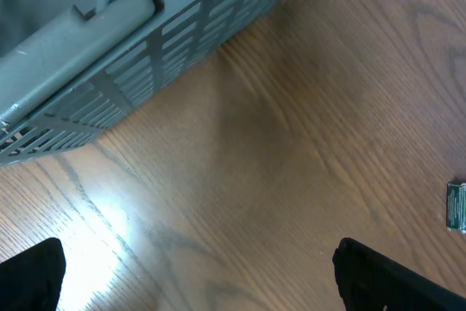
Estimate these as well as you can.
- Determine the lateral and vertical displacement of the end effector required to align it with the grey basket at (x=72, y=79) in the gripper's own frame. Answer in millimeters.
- It's 54mm to the left and 49mm up in the gripper's frame.
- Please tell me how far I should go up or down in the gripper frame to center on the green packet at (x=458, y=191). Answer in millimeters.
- It's 133mm down.
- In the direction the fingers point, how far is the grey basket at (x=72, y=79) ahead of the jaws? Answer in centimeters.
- Close to 5.5cm.
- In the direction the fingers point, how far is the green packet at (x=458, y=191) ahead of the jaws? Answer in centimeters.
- Close to 24.3cm.
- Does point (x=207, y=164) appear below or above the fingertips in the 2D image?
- Point (x=207, y=164) appears above the fingertips in the 2D image.
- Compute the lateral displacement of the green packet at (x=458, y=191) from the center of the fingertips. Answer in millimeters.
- Roughly 350mm to the right.
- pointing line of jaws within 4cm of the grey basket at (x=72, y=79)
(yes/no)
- no
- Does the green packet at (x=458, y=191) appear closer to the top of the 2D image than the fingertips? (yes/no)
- Yes.
